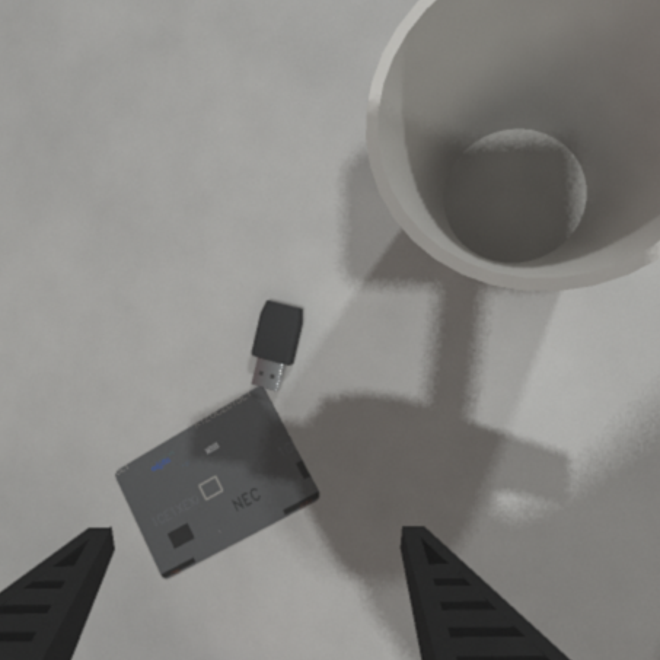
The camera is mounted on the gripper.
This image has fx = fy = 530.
> What distance separates the plug near [276, 343] from the camera? Round it.
22 centimeters
> What distance separates the cup near [555, 111] from the camera? Round it.
18 centimeters
> What distance separates the spot at pixel [232, 628] from the camera? Round it.
24 centimeters
> What distance separates the spot at pixel [216, 628] from the camera? Round it.
24 centimeters
> What distance separates the spot at pixel [375, 407] from the camera? Round it.
22 centimeters
> What distance separates the spot at pixel [308, 296] from the camera? Round it.
23 centimeters
> Measure how far the spot at pixel [415, 344] and the card near [216, 482] are from each other. Round it.
11 centimeters
> Estimate the camera's range to the card near [216, 482]. Round it.
24 centimeters
